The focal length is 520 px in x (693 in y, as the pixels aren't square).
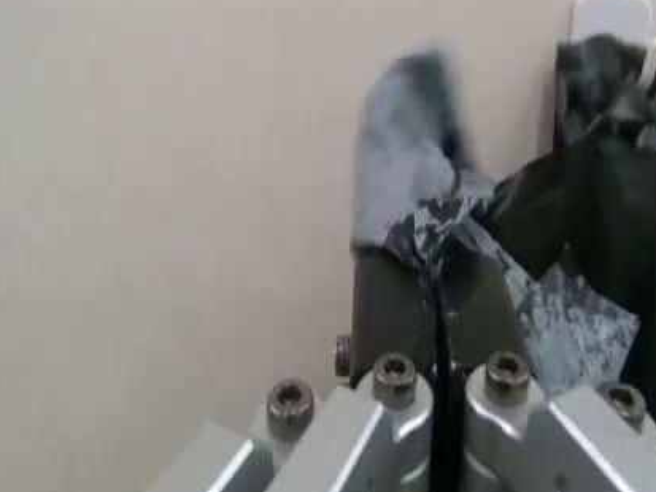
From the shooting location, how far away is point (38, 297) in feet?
0.84

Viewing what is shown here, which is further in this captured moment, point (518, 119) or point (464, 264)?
point (518, 119)

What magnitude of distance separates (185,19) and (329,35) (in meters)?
0.07

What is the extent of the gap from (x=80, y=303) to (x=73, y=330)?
11 millimetres

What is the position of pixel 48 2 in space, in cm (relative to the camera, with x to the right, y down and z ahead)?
(-12.3, -8.1, 23.6)

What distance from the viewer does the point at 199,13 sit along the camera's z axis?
24.5 centimetres

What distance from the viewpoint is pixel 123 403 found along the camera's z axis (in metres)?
0.27

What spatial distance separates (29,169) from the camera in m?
0.25

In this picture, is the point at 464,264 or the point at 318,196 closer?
the point at 464,264

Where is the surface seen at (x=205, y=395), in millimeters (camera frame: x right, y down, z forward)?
(-63, 59, 275)

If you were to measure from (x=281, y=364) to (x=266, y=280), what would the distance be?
36mm

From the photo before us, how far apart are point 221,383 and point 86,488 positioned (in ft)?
0.26

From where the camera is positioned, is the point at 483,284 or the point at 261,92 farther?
the point at 261,92

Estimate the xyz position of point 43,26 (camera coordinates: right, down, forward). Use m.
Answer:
(-0.126, -0.073, 0.237)

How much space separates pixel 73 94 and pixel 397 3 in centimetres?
15.7

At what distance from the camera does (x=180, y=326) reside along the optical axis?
26.7 centimetres

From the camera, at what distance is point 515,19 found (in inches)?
10.52

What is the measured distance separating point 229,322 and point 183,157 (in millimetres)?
67

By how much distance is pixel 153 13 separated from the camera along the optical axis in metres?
0.24

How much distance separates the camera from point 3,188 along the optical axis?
246 millimetres

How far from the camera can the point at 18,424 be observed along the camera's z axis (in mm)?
264
